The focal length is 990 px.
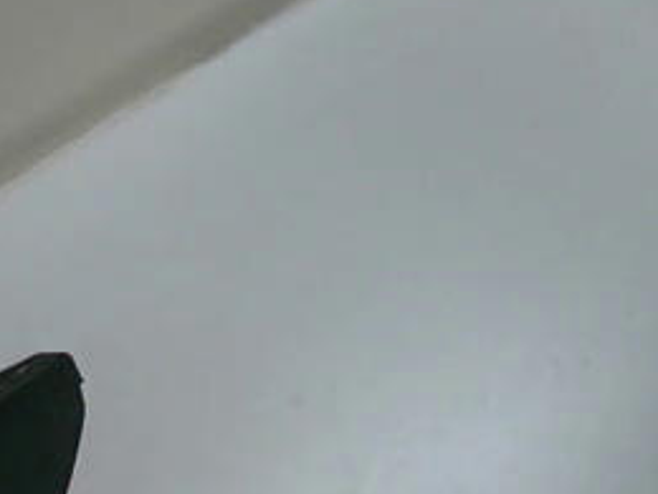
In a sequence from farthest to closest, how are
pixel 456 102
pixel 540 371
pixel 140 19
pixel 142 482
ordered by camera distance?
pixel 456 102
pixel 140 19
pixel 540 371
pixel 142 482

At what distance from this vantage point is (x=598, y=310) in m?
0.563

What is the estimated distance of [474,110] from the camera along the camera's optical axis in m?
0.634

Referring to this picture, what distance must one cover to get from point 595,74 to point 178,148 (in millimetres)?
279

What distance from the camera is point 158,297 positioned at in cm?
55.5

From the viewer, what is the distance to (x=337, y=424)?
0.522 metres

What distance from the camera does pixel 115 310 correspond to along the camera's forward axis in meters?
0.550

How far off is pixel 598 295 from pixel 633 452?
0.095 metres

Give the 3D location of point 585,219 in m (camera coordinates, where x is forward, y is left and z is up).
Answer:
(0.595, -0.157, 0.017)

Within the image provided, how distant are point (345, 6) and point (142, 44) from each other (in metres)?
0.146

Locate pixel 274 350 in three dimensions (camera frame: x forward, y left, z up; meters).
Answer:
(0.542, 0.029, -0.056)

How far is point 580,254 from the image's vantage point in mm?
582

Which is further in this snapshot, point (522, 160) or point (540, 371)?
point (522, 160)

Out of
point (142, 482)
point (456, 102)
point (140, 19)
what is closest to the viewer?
point (142, 482)

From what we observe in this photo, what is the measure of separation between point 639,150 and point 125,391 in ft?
1.143

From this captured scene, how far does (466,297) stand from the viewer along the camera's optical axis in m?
0.564

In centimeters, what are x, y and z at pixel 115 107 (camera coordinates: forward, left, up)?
(62.0, 13.0, 8.5)

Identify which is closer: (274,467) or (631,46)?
(274,467)

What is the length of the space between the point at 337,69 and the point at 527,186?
0.145m

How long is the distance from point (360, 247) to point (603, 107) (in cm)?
19.6

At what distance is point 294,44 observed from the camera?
0.655 metres

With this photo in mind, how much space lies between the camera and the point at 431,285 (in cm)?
56.7

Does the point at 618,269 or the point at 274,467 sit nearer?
the point at 274,467
